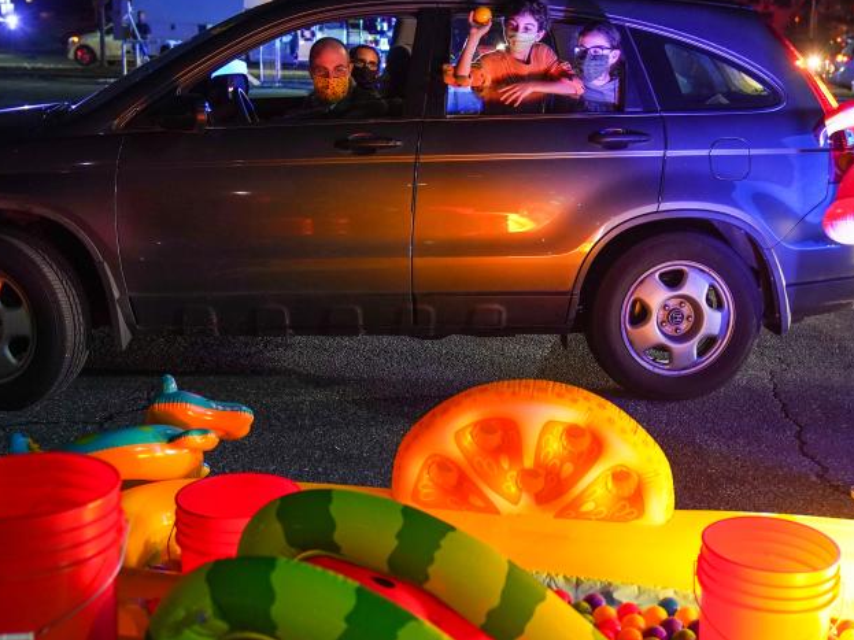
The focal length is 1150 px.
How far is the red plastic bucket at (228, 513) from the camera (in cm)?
293.8
